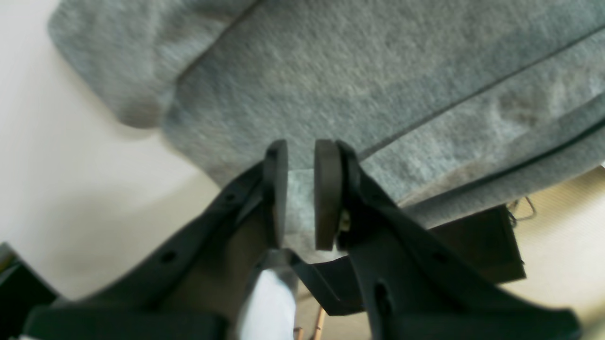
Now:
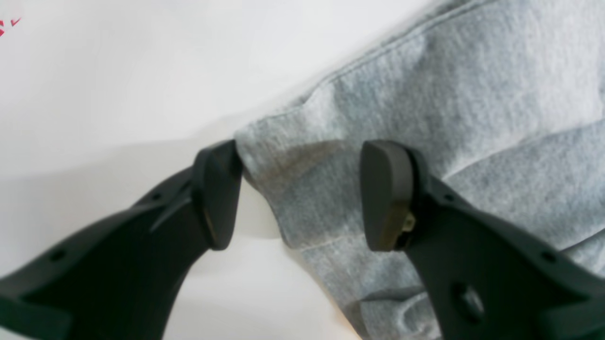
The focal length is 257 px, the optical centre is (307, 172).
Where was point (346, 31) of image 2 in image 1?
out of view
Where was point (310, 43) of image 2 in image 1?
out of view
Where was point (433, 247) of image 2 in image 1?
on the gripper
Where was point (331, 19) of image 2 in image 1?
out of view
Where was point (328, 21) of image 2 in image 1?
out of view
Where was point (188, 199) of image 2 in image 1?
on the gripper
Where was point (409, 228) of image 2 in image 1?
on the gripper
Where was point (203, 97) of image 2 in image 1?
out of view
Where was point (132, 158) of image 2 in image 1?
out of view
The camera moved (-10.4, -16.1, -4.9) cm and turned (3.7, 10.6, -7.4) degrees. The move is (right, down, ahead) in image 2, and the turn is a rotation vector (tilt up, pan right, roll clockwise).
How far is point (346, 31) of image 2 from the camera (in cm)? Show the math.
Match in image 1: out of view, so can't triangulate
Depth by eye ~ 10.9 cm
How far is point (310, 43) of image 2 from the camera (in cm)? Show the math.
Match in image 1: out of view, so can't triangulate
Depth by eye ~ 11.1 cm
